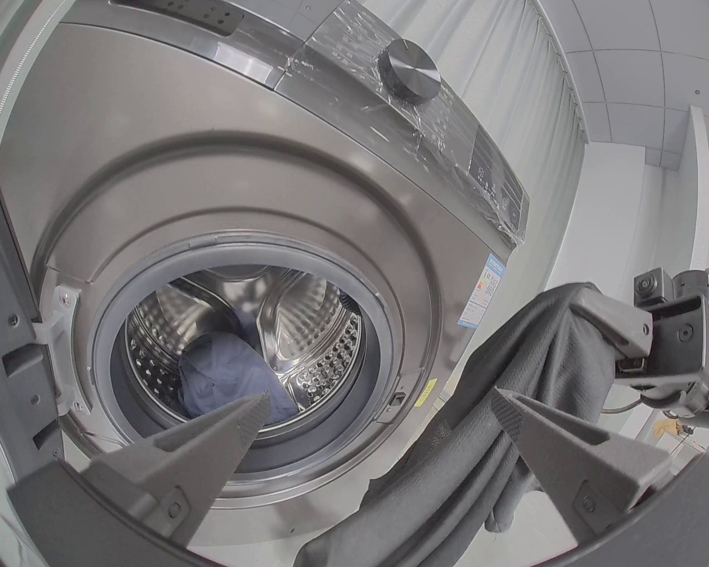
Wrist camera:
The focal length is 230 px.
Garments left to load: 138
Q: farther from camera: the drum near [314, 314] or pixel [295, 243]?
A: The drum near [314, 314]
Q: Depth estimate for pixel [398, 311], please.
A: 261 mm
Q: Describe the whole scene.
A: A silver front-loading washing machine stands open, with a bluish cloth inside its metal drum. On the right, a robotic gripper holds a dark grey cloth, and two more gripper fingers reach in from the bottom of the view. Pale curtains and a white tiled ceiling are in the background.
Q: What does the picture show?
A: A robot gripper's view of an open washing machine, with a dark cloth held up by another gripper beside it.
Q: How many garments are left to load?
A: 138 garments
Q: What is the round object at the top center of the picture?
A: A control knob
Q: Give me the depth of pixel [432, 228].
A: 228 mm
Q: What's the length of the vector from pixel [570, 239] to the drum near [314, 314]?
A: 2675 mm
